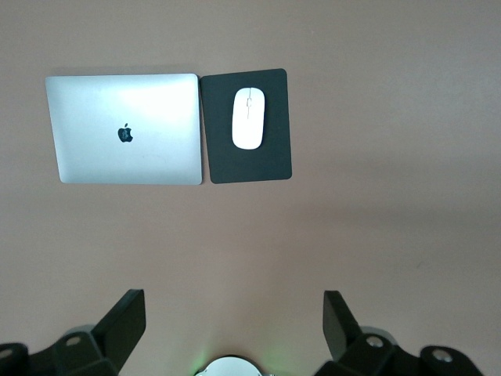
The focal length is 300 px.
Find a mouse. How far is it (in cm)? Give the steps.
Pixel: (248, 118)
Edge pixels: (246, 149), (250, 88)
Apparent size = sqrt((250 - 246)^2 + (149 - 88)^2) = 61 px
Actual size: about 11.3 cm
Distance = focal length * actual size / apparent size = 300 * 11.3 / 61 = 55.6 cm
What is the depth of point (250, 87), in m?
0.569
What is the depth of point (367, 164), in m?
0.587
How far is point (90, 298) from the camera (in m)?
0.699
